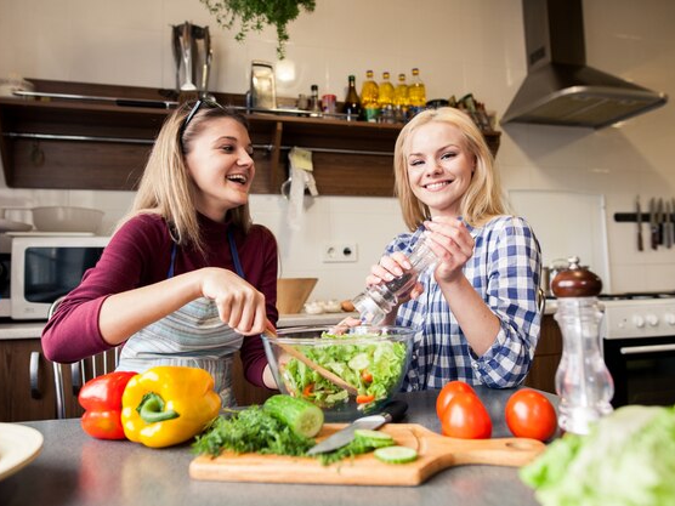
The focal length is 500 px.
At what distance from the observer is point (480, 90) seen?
320 cm

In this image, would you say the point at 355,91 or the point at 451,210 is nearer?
the point at 451,210

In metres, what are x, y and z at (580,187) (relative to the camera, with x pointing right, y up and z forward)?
(1.61, 0.43, 3.34)

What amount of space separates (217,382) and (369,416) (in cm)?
60

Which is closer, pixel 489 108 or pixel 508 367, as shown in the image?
pixel 508 367

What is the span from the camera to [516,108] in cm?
299

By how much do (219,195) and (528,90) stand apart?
2.32 metres

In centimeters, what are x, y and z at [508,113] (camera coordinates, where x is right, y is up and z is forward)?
(103, 85, 306)

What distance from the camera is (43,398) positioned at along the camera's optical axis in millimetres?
1831

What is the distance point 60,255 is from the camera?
204cm

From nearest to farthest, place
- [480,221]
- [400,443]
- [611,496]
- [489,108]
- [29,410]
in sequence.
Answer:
[611,496] < [400,443] < [480,221] < [29,410] < [489,108]

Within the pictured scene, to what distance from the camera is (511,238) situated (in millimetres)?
1181

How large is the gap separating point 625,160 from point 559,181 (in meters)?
0.54

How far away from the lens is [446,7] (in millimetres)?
3198

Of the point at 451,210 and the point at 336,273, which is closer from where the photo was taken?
the point at 451,210

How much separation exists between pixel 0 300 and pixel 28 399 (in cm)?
46

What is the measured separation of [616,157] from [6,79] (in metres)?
3.59

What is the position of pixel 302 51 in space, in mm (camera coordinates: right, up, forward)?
(-203, 1177, 2912)

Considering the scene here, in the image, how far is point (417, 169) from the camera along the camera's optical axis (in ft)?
4.42

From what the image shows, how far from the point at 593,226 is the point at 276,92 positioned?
222 cm

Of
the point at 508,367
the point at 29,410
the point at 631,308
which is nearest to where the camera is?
the point at 508,367

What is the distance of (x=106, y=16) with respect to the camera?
8.57ft

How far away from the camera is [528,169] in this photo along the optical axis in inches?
128
